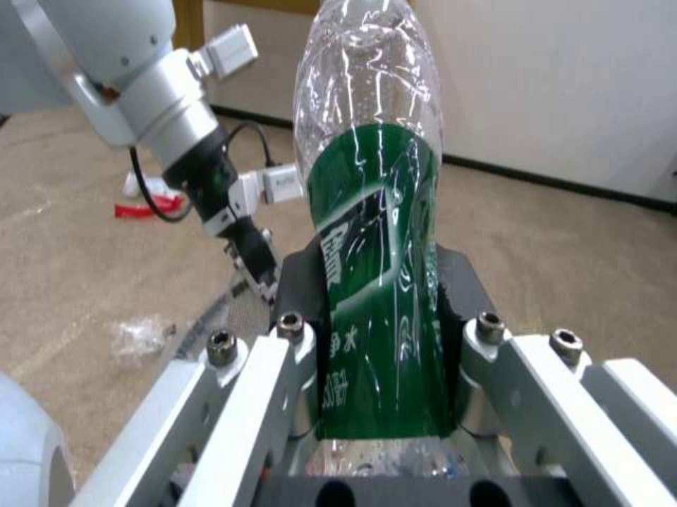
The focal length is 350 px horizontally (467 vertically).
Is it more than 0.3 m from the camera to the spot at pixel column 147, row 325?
yep
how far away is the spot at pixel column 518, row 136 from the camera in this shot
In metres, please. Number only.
2.077
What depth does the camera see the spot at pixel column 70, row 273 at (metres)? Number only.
0.959
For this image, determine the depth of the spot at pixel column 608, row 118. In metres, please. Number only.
1.949
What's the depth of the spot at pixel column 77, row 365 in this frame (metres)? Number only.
0.732
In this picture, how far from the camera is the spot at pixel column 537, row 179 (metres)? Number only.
2.128
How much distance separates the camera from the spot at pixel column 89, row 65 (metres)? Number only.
0.280
